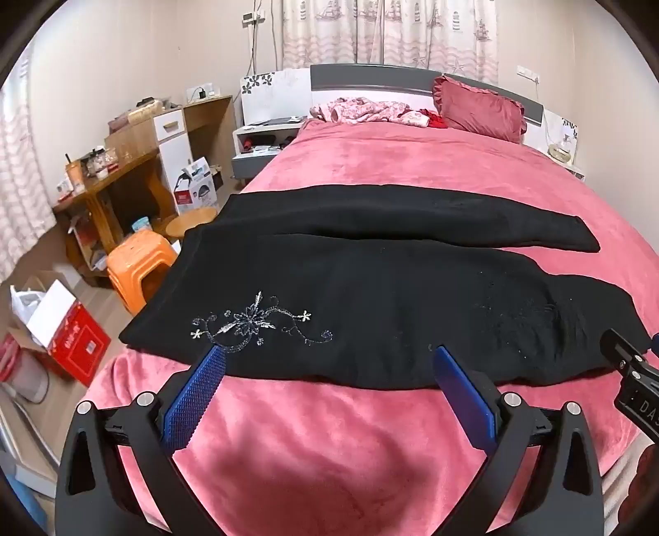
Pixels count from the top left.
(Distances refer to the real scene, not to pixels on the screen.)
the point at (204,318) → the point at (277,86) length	72.7 inches
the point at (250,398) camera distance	8.0 inches
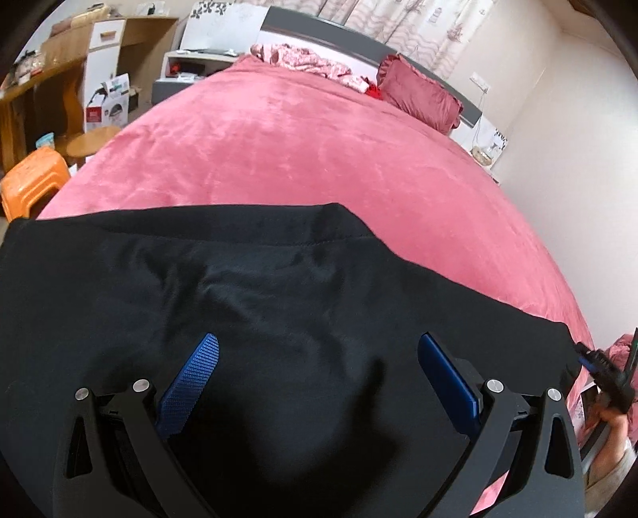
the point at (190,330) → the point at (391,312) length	5.9 inches
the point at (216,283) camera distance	5.9 inches
